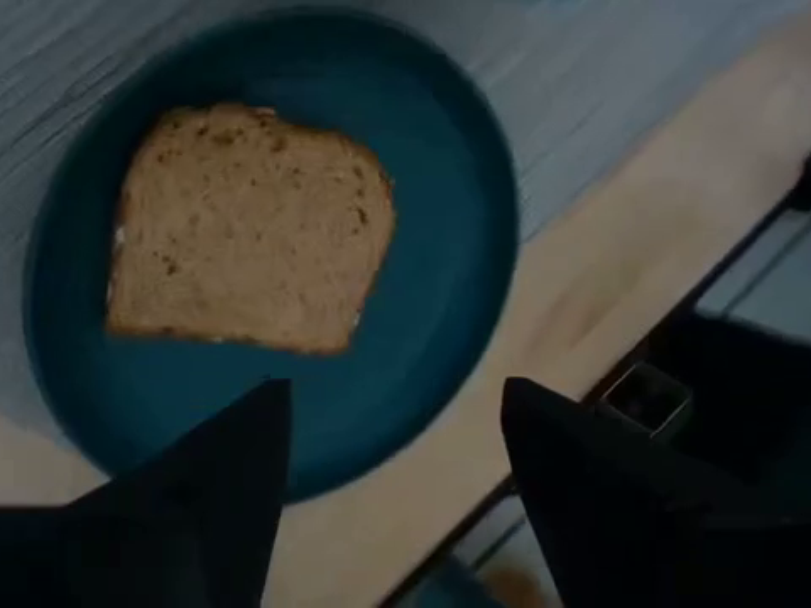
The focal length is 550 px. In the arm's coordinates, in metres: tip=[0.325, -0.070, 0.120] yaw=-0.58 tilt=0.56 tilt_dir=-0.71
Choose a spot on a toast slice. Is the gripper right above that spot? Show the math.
Toast slice: at (255, 222)
Spot straight below the gripper: (211, 250)
Error right in the picture ≈ 0.018 m
Error up in the picture ≈ 0.008 m
Picture right, in the arm's axes = (cos(yaw), sin(yaw)) = (cos(-0.58), sin(-0.58)) = (0.836, -0.548)
Picture up, in the arm's axes = (-sin(yaw), cos(yaw)) = (0.548, 0.836)
Move = error right · picture right + error up · picture up = 0.018 · (0.836, -0.548) + 0.008 · (0.548, 0.836) = (0.019, -0.003) m
Goal = tip + move = (0.325, -0.070) + (0.019, -0.003) = (0.344, -0.073) m
Length of the move = √(0.019² + (-0.003)²) = 0.019 m
Lined up (within 0.02 m)? 0.019 < 0.02, so yes
